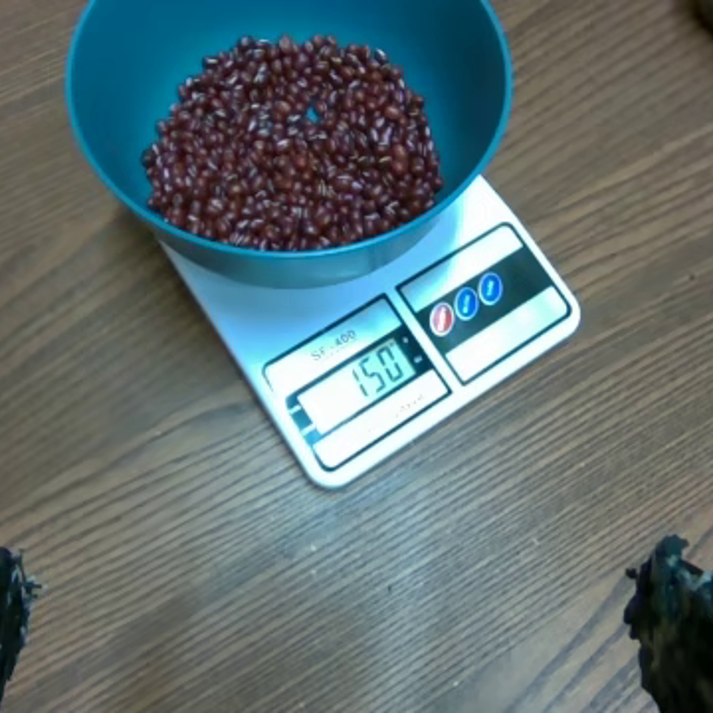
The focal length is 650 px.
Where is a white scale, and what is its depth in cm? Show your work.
Pixel: (369, 353)
Edges: (246, 376), (507, 208)
Apparent span = √((507 - 246)² + (376 - 208)²) = 310 px
Real span ≈ 15.1 cm
Distance from the camera = focal length · real span / apparent span = 650 · 15.1 / 310 = 31.7 cm
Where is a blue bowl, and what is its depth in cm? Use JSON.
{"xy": [141, 40], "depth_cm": 27.1}
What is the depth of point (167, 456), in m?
0.292
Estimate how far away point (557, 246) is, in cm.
33.6
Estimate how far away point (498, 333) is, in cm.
30.0
